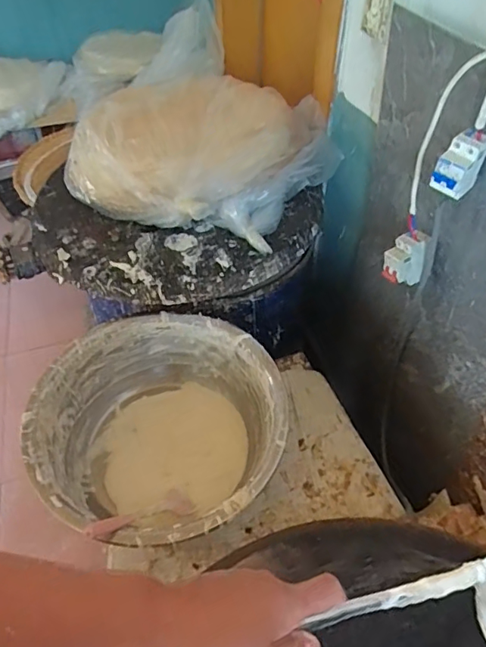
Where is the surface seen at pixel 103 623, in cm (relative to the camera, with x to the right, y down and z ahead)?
(-8.6, 18.3, 31.9)

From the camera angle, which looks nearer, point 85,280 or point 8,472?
point 85,280

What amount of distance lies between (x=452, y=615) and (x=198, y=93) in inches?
42.01

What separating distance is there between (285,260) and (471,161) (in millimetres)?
416

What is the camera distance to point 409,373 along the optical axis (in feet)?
3.276

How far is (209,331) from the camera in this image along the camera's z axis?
3.119 ft

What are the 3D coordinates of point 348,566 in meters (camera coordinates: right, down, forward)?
(0.103, 0.238, 0.516)

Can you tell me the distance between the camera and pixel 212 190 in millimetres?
941

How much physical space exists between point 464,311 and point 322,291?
1.704 feet

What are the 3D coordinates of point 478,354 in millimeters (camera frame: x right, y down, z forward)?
(362, 46, 789)

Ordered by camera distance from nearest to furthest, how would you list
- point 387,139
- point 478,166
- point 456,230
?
point 478,166 < point 456,230 < point 387,139

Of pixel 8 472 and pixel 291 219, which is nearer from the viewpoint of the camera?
pixel 291 219

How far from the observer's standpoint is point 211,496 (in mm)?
867

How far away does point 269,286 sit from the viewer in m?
1.039

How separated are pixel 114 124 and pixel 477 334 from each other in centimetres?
77.6

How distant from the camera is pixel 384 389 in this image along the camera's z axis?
1100 millimetres

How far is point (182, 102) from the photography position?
3.616 feet

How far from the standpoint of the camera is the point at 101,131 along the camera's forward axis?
0.991 metres

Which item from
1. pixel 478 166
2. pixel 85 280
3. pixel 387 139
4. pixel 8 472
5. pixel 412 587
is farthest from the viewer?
pixel 8 472

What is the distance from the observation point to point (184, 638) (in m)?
0.330

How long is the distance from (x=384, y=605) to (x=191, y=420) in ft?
1.962

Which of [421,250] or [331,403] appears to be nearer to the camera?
[421,250]

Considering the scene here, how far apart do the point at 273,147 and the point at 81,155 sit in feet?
1.353
